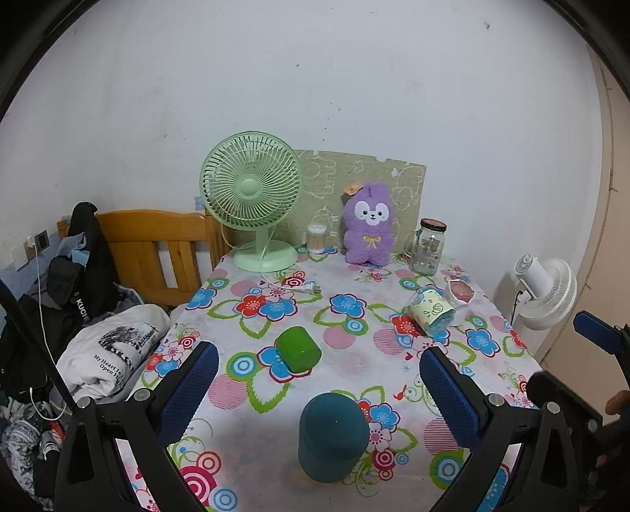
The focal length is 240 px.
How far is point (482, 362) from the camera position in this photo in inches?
13.15

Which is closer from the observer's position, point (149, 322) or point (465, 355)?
point (465, 355)

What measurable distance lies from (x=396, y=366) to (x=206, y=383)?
315 mm

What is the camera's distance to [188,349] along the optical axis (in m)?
0.340

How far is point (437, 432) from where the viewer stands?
234 millimetres

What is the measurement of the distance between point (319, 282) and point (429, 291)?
24.5cm

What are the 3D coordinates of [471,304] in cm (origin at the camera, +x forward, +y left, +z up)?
(49.1, -36.8, -7.0)

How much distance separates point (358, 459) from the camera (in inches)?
5.88

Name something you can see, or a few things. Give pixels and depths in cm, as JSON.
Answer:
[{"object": "table", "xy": [354, 284], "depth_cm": 55.0}, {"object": "green cup", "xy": [297, 349], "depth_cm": 30.8}, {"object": "teal cup", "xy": [332, 437], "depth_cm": 14.7}, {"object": "pale cup", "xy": [431, 313], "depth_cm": 37.8}]

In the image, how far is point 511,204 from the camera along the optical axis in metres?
0.631

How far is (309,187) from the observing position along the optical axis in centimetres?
64.8

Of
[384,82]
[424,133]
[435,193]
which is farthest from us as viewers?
[435,193]

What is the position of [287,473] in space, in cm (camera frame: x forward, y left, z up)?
(19.3, 3.2, -21.3)

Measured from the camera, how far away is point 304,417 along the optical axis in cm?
16.5

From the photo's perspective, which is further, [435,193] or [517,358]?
[435,193]

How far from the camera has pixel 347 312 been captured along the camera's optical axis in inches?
17.98

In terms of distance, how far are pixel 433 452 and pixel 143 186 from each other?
0.969m

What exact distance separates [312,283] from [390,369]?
0.239 meters
